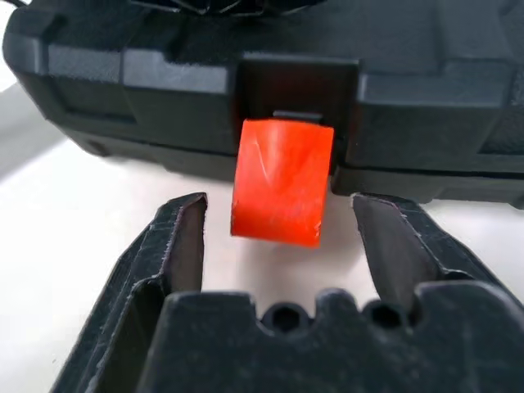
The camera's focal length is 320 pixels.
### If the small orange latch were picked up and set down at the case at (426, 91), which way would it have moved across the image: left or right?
right

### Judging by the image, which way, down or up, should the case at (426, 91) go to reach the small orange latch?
down

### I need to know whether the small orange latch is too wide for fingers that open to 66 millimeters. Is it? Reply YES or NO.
NO

